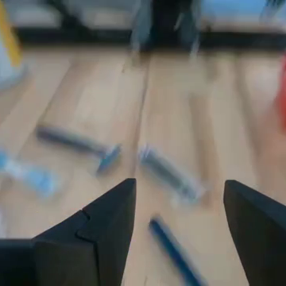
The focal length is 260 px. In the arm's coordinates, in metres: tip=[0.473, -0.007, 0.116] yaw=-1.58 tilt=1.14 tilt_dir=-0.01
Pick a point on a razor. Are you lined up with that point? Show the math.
Razor: at (80, 145)
Where the gripper would land if it went straight down: (173, 285)
Offset right in the picture ~ -0.106 m
Offset up in the picture ~ 0.148 m
Picture right, in the arm's axes = (cos(yaw), sin(yaw)) = (cos(-1.58), sin(-1.58)) = (-0.009, -1.000)
Picture up, in the arm's axes = (-sin(yaw), cos(yaw)) = (1.000, -0.009)
Move = offset right * picture right + offset up * picture up = -0.106 * (-0.009, -1.000) + 0.148 * (1.000, -0.009) = (0.149, 0.105) m
New position = tip + move = (0.473, -0.007) + (0.149, 0.105) = (0.622, 0.098) m
Length of the move = sqrt(0.149**2 + 0.105**2) = 0.182 m
Lined up (within 0.02 m)? 0.182 >= 0.02, so no
